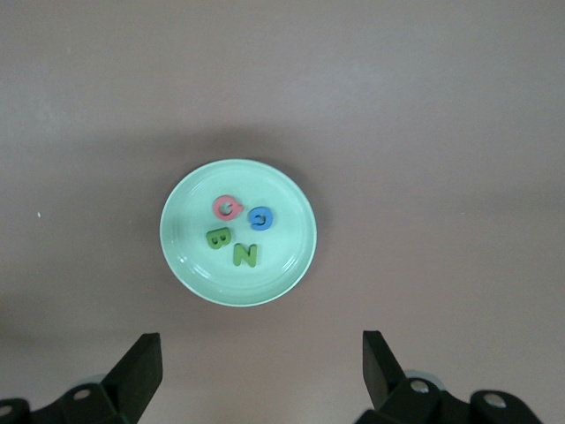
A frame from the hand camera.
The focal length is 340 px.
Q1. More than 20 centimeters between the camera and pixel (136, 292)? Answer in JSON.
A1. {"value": true}

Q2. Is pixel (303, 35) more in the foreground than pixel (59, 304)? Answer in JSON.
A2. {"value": true}

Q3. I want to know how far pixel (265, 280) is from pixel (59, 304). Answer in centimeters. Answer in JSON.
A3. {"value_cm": 30.0}

